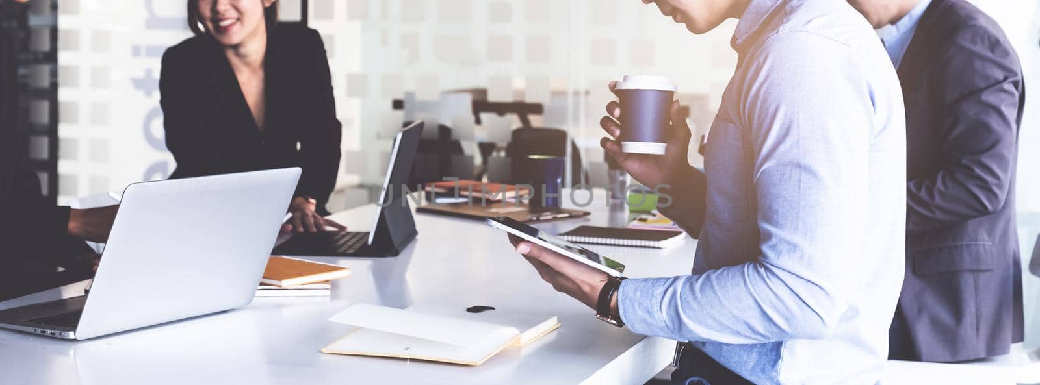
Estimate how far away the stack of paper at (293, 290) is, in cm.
154.8
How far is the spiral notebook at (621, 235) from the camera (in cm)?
223.2
